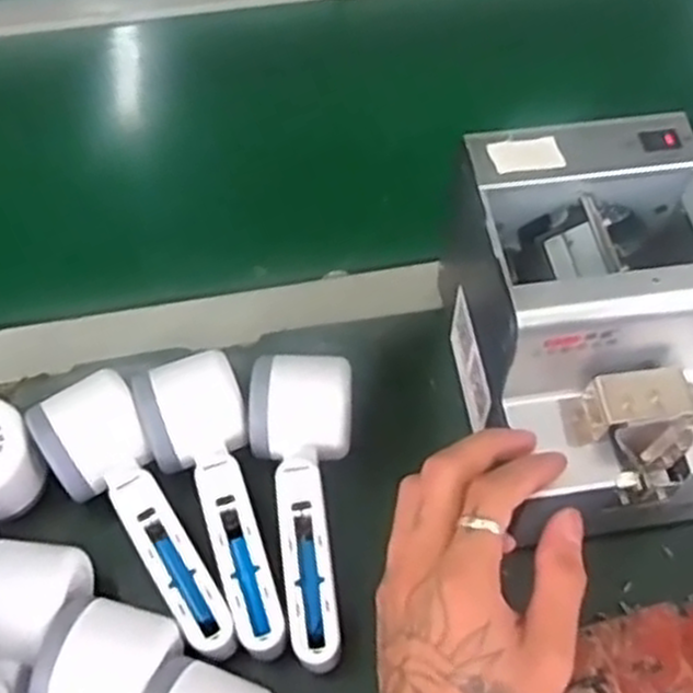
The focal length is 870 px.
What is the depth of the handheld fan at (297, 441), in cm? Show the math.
Edges: (303, 356), (303, 665)
Actual span: about 16.2 cm
Span in pixels = 665 - 356 = 309 px
Distance from the camera = focal length * actual span / span in pixels = 870 * 16.2 / 309 = 45.6 cm
